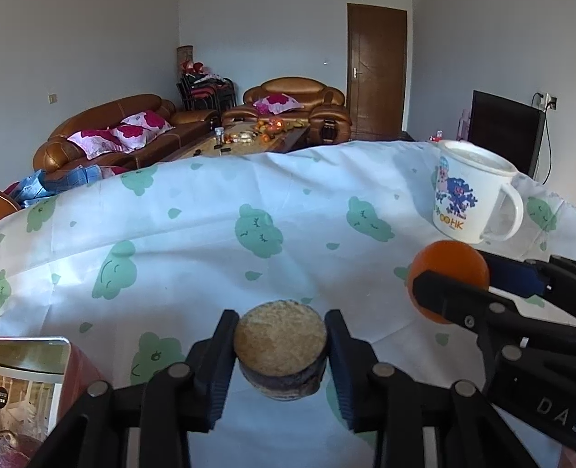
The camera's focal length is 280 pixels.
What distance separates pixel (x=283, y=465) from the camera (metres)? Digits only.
0.10
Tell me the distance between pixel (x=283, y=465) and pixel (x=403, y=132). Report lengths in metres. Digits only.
4.43
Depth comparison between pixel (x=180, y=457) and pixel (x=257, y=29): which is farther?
pixel (x=257, y=29)
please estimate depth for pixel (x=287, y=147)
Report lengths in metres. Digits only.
1.72
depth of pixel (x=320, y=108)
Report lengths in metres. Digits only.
3.12
